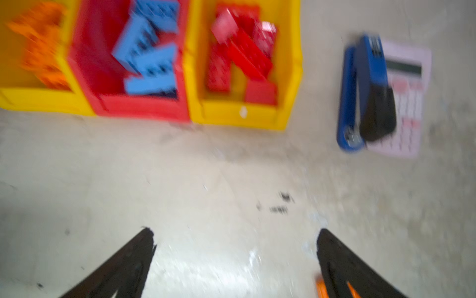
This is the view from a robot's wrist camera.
> Measuring x from the photo's centre, increasing to the left, is the blue stapler's horizontal error negative or positive?
negative
> Is the horizontal gap from the blue stapler to the left edge bigger than half the image width?
yes
